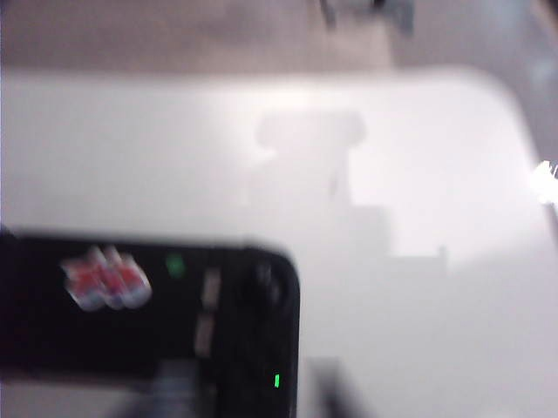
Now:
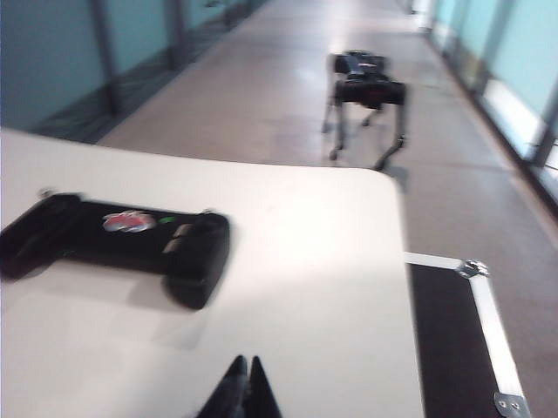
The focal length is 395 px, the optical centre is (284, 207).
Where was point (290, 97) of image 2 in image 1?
out of view
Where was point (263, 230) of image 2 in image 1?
[335, 240]
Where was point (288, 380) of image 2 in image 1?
out of view
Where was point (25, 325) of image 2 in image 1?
out of view
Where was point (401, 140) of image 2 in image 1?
out of view
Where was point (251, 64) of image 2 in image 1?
out of view
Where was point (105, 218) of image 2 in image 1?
[61, 279]
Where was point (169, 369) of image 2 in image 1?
out of view
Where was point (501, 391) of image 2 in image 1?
out of view
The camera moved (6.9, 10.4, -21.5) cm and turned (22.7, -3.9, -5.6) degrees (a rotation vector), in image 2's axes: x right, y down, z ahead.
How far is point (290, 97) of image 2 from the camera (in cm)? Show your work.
Same point in image 1: out of view, so can't triangulate
Depth by eye ≈ 280.1 cm
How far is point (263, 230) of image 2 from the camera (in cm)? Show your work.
Same point in image 1: (335, 240)
Lens distortion: small
Corrected for the turn = (335, 240) rotated by (-22.7, 3.9, 5.6) degrees = (359, 421)
Disparity in y = 421 - 230 = 191 px
Pixels from centre = 421 - 207 = 214 px
Depth = (focal length * move down - pixels from centre * move ahead) / disparity = (395 * 10.4 - 214 * (-21.5)) / 191 = (4108 - (-4601)) / 191 = 8709 / 191 = 45.6 cm
